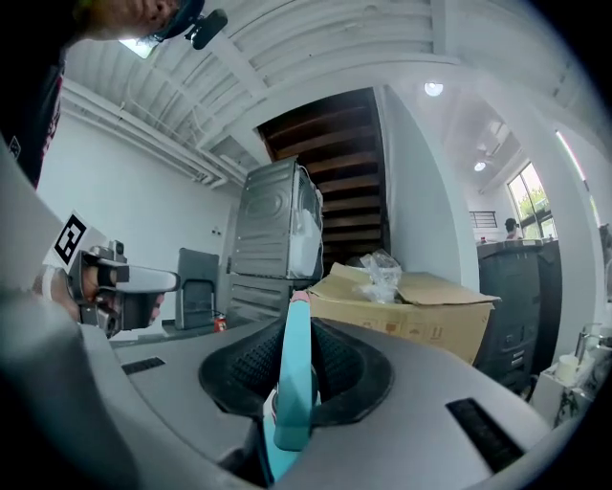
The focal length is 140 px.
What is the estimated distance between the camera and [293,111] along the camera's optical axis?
124.2 centimetres

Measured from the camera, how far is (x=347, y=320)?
0.357 m

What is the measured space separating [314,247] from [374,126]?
138.0 cm

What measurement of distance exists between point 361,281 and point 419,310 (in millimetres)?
552

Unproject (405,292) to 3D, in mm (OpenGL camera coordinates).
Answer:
(320, -153, -395)

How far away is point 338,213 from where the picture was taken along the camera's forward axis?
2061 millimetres

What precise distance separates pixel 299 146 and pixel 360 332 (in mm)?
1830

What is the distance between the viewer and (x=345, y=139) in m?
1.280

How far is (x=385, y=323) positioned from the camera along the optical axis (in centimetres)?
30.7

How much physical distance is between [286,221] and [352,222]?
141.0cm

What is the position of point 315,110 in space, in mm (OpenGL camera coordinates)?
(101, 1424, -1212)

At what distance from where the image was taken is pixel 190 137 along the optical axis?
1.399 metres

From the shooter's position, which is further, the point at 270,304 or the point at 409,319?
the point at 270,304

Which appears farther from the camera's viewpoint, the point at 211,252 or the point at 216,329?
the point at 211,252

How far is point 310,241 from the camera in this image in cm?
95.5

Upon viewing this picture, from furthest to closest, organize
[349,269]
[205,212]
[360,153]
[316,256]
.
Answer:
[205,212] > [360,153] > [316,256] > [349,269]

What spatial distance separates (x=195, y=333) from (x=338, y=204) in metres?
2.545

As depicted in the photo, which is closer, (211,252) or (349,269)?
(349,269)

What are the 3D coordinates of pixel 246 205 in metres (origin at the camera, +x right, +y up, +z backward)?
(-0.440, 0.290, -1.008)

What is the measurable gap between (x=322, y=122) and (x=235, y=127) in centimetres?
92.4

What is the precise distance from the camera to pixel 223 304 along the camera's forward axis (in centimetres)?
217.6

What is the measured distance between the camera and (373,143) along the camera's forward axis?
1.281 metres

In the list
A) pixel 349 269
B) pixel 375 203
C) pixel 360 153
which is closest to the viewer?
pixel 349 269
